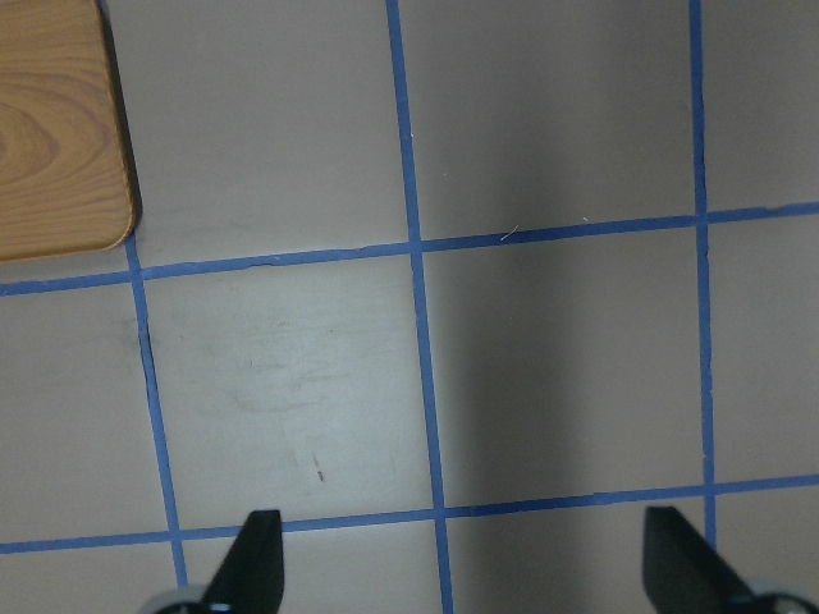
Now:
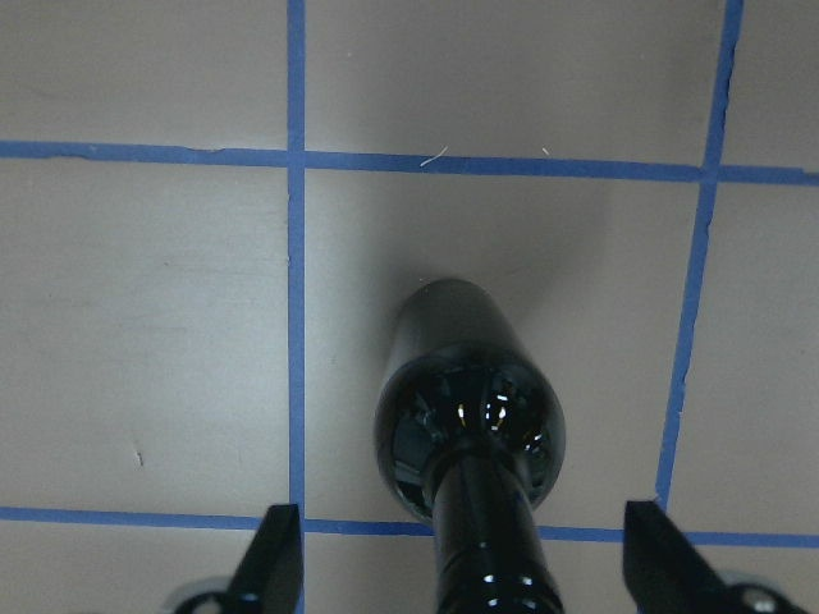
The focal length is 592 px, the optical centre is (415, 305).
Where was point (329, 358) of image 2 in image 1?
[451, 383]
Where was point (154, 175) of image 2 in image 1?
[319, 271]
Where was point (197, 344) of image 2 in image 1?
[356, 385]
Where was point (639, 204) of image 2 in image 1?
[655, 246]
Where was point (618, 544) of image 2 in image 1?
[682, 499]
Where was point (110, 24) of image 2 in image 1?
[285, 176]
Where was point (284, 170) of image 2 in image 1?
[408, 256]
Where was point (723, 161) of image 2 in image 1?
[709, 209]
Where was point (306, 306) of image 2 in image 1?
[431, 348]
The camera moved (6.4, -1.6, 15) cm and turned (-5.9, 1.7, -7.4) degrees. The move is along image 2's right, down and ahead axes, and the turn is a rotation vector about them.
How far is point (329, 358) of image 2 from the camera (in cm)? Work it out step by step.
Match in image 1: (451, 383)
Lens distortion: small
Without the rotation = (451, 383) rotated by (5.9, -1.7, 7.4) degrees = (427, 325)
Shift in x = 427 − 329 = 98 px
Pixels from centre = 427 − 415 = 12 px
Depth = (focal length × move right − pixels from centre × move ahead) ÷ shift = (592 × 6.4 − 12 × 15) ÷ 98 = (3788.8 − 180) ÷ 98 = 3608.8 ÷ 98 = 36.8 cm
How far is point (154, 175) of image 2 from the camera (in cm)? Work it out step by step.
Match in image 1: (319, 271)
Lens distortion: small
Without the rotation = (319, 271) rotated by (5.9, -1.7, 7.4) degrees = (309, 196)
Shift in x = 309 − 154 = 155 px
Pixels from centre = 309 − 415 = -106 px
Depth = (focal length × move right − pixels from centre × move ahead) ÷ shift = (592 × 6.4 − (-106) × 15) ÷ 155 = (3788.8 − (-1590)) ÷ 155 = 5378.8 ÷ 155 = 34.7 cm
